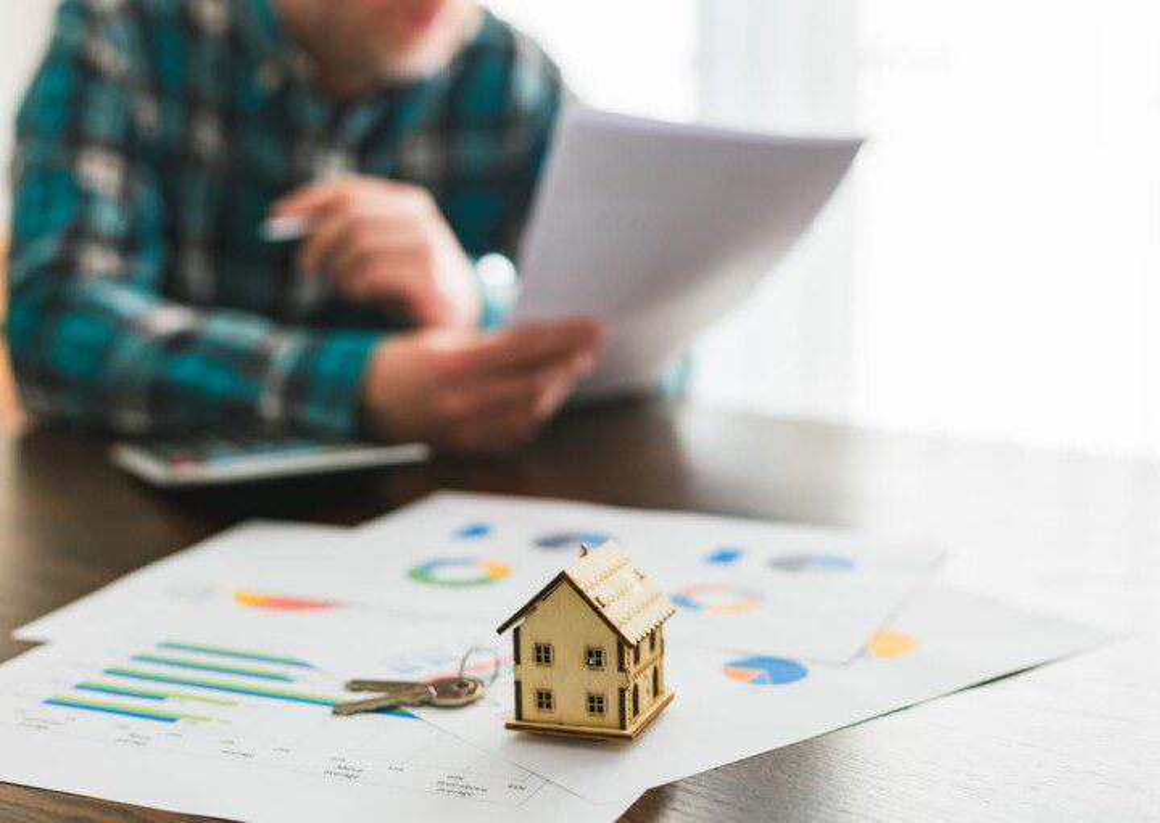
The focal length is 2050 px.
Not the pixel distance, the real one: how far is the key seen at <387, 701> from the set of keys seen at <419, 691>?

around 0.011 m

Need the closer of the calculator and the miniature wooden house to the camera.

the miniature wooden house

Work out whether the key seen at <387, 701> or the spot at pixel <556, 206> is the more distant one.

the spot at pixel <556, 206>

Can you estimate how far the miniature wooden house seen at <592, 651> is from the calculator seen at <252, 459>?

around 0.416 m

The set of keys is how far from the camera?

around 0.691 m

